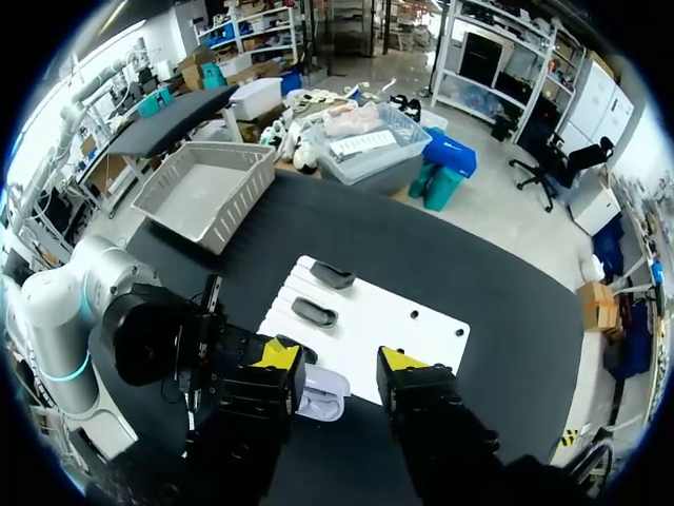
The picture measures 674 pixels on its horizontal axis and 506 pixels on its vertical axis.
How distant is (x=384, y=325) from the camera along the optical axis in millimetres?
310

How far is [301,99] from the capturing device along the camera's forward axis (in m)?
0.947

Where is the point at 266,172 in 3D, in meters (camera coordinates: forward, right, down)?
(0.414, -0.154, -0.192)

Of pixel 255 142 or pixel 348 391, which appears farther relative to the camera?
pixel 255 142

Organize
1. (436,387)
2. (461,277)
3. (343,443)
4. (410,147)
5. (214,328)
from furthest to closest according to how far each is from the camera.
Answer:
1. (410,147)
2. (461,277)
3. (343,443)
4. (214,328)
5. (436,387)

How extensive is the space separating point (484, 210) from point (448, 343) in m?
1.538

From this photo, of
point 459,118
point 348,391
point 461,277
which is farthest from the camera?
point 459,118

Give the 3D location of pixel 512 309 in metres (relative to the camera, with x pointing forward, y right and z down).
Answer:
(0.316, 0.315, 0.082)

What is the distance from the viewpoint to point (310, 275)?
346mm

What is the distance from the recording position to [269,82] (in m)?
1.184

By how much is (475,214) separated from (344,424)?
1.599 meters

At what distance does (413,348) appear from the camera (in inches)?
11.56

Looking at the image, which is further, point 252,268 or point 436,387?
point 252,268

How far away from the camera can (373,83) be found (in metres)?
2.440

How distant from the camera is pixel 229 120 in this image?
1067 mm

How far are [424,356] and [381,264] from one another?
163mm

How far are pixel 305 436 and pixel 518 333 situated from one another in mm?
396

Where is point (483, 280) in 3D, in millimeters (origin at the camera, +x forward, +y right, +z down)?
(342, 257, 29)

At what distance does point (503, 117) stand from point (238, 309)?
3046 millimetres

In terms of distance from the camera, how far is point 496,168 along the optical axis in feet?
5.369

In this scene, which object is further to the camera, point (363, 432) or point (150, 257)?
point (150, 257)

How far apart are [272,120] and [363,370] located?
1.692 metres

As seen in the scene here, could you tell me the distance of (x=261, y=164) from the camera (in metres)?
0.383
